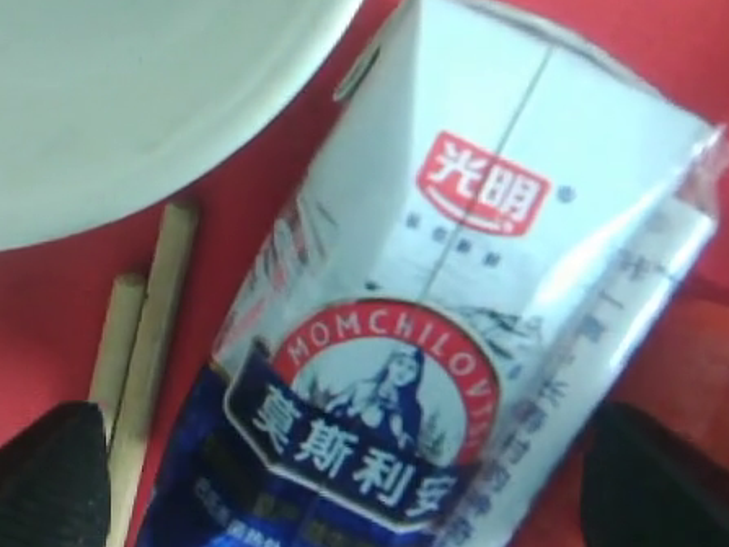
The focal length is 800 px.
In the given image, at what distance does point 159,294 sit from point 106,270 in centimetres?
1.2

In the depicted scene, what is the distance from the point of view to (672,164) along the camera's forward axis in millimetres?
108

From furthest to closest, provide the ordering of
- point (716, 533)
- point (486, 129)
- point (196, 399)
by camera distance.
point (196, 399), point (486, 129), point (716, 533)

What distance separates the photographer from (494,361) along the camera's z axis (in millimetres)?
112

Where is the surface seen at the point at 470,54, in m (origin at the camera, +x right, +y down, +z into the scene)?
(0.014, -0.029, 0.106)

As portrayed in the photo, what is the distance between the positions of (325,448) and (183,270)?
57 millimetres

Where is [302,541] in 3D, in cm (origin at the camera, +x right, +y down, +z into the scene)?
(-0.9, 3.8, 11.8)

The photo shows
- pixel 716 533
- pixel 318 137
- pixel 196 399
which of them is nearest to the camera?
pixel 716 533

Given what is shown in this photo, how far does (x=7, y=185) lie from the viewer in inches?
4.28

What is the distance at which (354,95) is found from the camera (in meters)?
0.12

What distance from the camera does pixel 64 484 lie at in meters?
0.10

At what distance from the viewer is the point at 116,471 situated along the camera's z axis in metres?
0.17

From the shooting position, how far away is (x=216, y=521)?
0.394 feet

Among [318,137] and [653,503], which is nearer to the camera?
[653,503]

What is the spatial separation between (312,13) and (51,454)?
0.06 meters

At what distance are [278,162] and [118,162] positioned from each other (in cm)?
5.0

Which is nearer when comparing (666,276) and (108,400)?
(666,276)

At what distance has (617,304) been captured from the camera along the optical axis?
4.37 inches

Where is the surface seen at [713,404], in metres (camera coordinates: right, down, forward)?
(0.058, 0.022, 0.139)

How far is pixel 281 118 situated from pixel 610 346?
7.4cm

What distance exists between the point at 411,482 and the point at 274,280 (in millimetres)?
35

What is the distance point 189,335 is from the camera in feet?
0.53

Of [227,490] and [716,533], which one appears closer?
[716,533]
